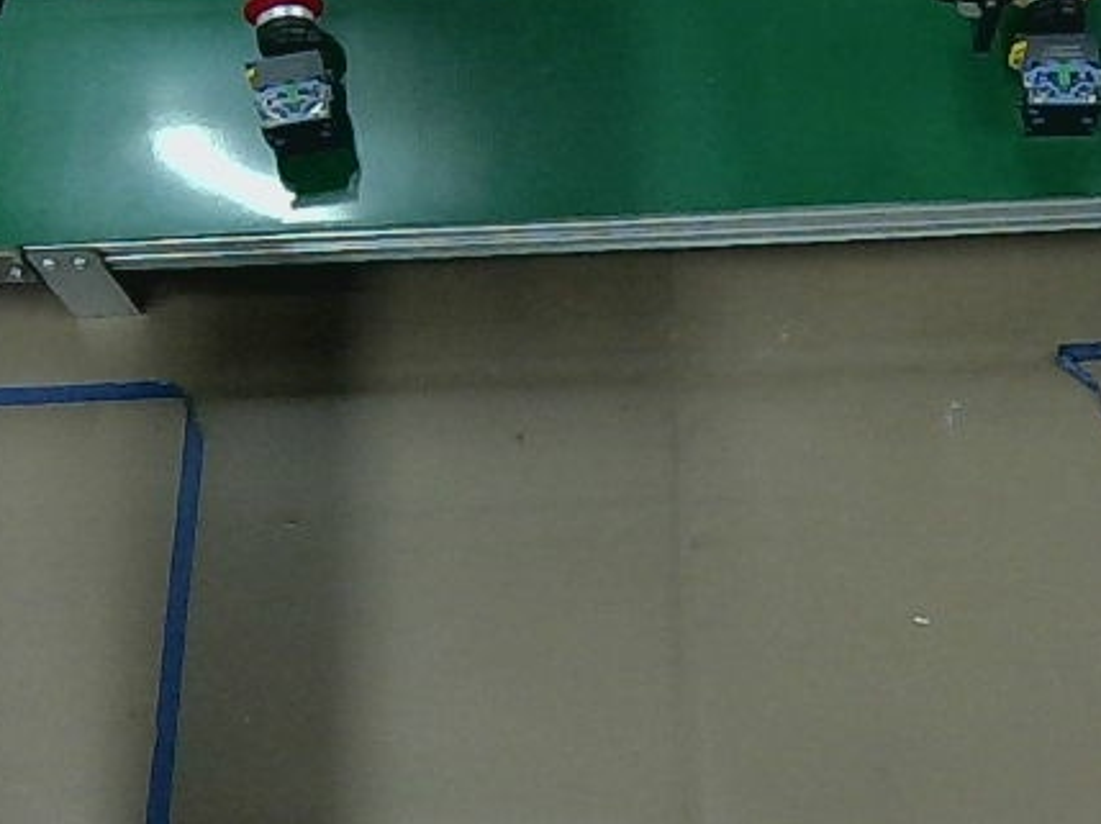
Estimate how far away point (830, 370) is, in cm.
87.9
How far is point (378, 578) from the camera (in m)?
0.847
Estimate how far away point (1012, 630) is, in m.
0.825
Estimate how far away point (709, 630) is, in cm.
83.0
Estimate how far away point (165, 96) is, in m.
0.887
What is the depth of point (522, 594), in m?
0.839
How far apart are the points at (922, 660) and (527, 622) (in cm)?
18.3
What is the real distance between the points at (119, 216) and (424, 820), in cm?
32.2
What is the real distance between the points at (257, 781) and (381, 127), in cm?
31.5
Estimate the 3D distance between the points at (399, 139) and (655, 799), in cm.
33.6
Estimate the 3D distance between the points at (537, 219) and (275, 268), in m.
0.149
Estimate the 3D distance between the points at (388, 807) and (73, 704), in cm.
16.0
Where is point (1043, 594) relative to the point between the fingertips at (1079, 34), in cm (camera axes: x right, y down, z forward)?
-1.6, 25.8, 0.4
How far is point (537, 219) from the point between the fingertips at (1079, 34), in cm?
26.5
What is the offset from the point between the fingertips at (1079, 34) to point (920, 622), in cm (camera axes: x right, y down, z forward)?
-7.3, 27.1, 0.0
